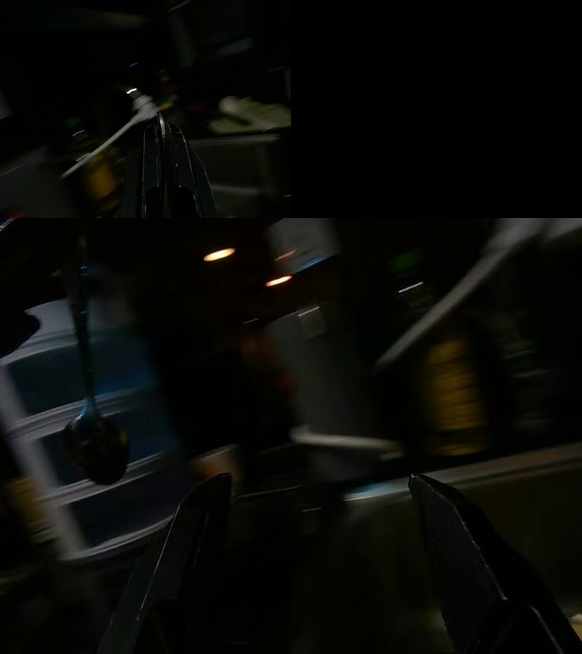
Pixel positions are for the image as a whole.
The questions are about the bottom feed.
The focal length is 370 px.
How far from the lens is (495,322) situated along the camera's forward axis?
44.8cm

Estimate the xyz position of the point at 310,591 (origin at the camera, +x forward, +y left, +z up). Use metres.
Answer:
(0.321, -0.019, -0.148)

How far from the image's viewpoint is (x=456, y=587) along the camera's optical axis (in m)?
0.08

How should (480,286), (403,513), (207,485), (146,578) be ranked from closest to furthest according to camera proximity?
(146,578)
(207,485)
(480,286)
(403,513)

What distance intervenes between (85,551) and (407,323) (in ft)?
1.81

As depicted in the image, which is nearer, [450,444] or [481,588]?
[481,588]

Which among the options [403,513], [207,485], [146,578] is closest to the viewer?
[146,578]

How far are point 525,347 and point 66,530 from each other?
66.2 cm

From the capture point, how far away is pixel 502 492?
1.384 ft

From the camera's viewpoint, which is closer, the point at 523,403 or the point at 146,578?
the point at 146,578

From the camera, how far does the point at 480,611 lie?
0.228 feet

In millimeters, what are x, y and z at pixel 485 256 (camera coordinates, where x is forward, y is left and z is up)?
(346, -182, 154)

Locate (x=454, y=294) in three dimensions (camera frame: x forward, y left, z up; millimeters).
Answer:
(382, -169, 131)

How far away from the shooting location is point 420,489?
101 millimetres

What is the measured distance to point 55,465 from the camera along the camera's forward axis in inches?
21.06

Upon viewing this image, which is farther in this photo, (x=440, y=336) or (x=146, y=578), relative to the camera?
(x=440, y=336)

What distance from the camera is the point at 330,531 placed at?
41.2cm

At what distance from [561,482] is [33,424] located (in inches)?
26.18

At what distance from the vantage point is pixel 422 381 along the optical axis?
19.10 inches

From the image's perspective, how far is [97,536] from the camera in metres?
0.55

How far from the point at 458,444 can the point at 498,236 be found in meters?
0.24

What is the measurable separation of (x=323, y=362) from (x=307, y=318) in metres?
0.06
